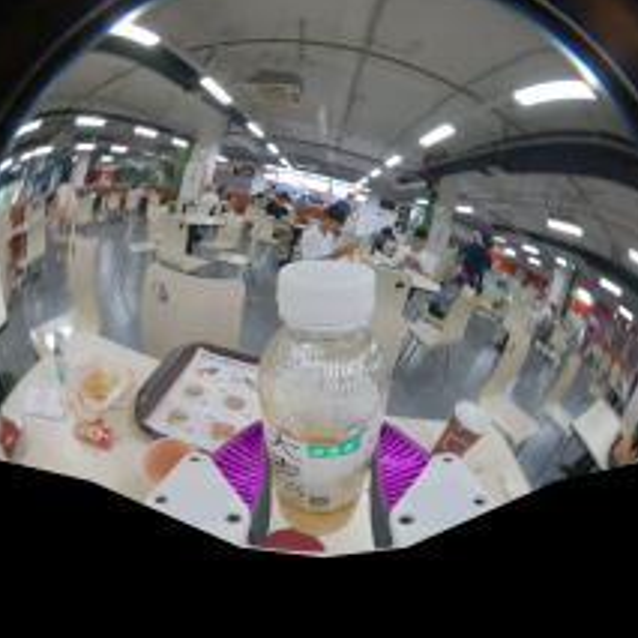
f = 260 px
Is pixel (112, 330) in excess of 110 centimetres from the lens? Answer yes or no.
Yes.

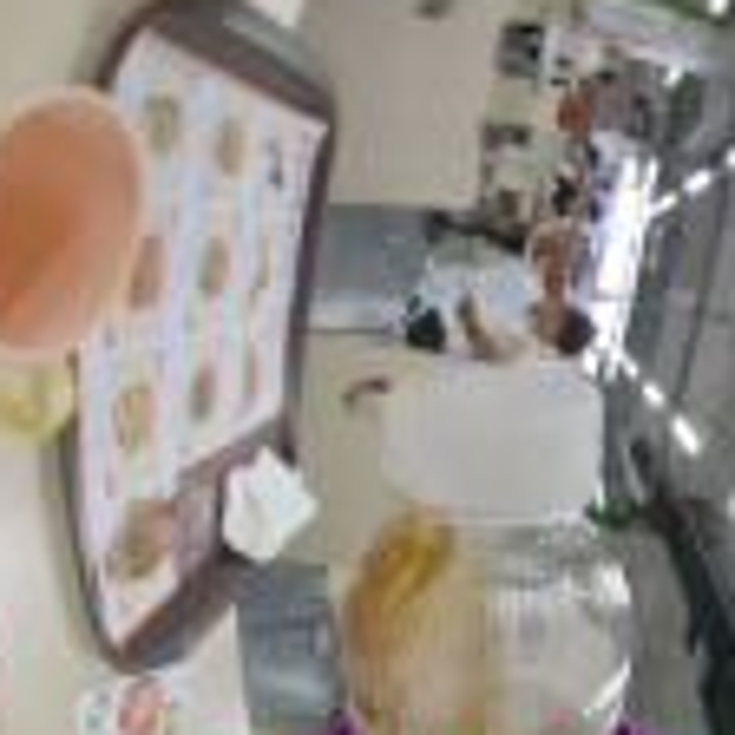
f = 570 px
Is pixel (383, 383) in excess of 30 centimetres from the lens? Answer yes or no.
Yes.

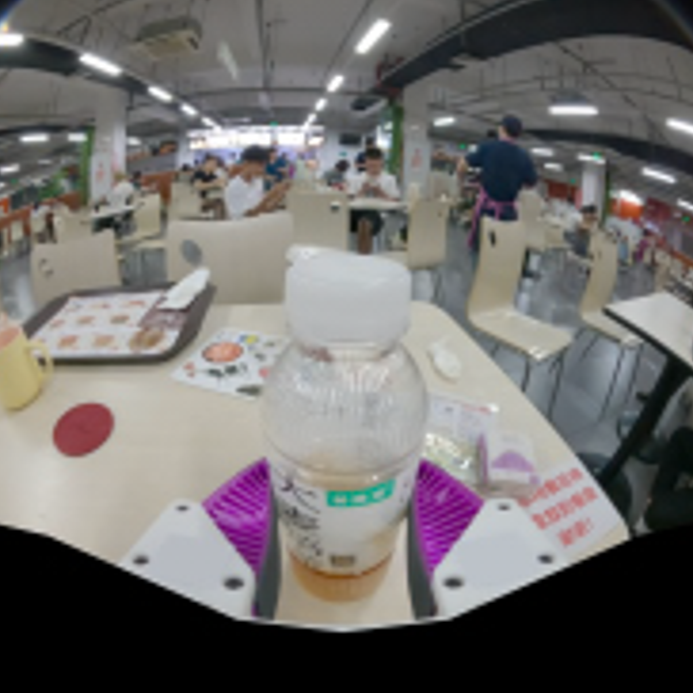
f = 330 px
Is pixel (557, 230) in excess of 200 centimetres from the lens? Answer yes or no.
Yes.

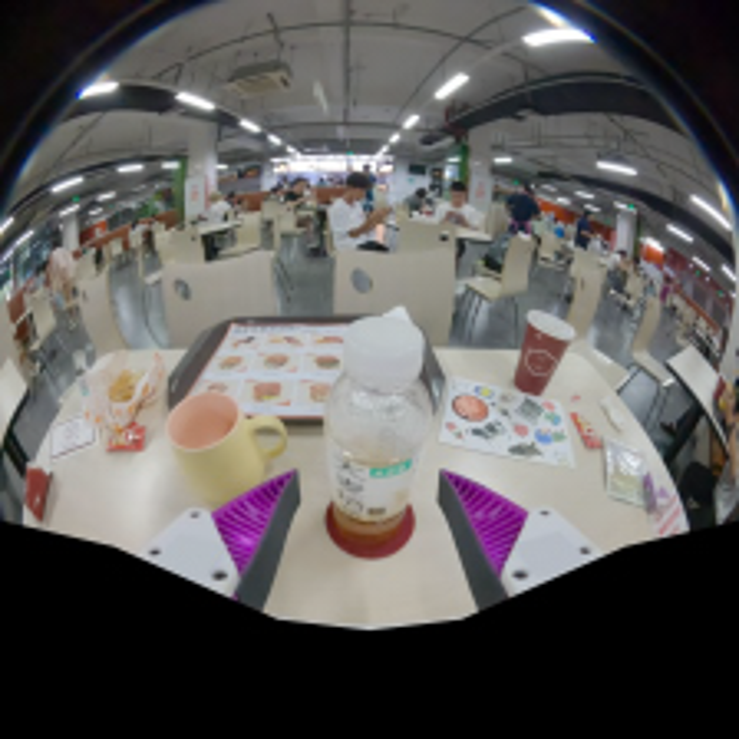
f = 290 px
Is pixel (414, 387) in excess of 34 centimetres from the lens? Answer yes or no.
No.

